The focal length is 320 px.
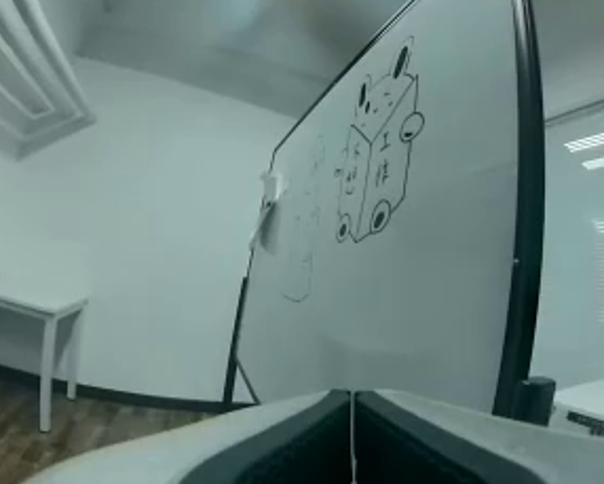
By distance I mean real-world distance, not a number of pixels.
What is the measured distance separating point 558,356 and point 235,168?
2.60 metres

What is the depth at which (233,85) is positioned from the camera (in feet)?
8.87

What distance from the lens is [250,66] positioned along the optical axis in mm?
2761

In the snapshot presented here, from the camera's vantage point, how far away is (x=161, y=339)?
2.34 m

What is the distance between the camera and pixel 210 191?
2.51 m

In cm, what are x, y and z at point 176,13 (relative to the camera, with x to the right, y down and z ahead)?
(-122.6, -209.5, 255.8)

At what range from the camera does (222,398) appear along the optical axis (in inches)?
95.99

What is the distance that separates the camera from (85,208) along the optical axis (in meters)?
2.23

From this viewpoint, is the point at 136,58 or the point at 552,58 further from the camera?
the point at 136,58

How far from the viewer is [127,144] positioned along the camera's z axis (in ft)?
7.67

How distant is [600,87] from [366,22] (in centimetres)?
203.4

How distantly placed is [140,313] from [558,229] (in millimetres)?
2888

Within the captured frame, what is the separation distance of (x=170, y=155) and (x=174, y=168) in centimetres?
10.8

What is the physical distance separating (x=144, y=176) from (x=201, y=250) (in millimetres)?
721

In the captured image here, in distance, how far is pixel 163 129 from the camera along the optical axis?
7.962ft

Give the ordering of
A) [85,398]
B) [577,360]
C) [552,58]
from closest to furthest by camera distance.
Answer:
[577,360]
[552,58]
[85,398]

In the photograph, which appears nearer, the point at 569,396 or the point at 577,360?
the point at 569,396

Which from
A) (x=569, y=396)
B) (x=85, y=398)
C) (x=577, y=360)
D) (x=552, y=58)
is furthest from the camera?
(x=85, y=398)

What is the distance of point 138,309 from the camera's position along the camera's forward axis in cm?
230.0

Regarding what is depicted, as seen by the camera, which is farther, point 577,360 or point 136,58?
point 136,58

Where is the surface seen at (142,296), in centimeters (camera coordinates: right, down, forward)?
(-120.2, 40.9, 231.9)

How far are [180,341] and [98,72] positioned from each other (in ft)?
7.40

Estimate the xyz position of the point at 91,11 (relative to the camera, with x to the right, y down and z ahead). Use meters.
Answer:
(-1.846, -1.914, 2.167)
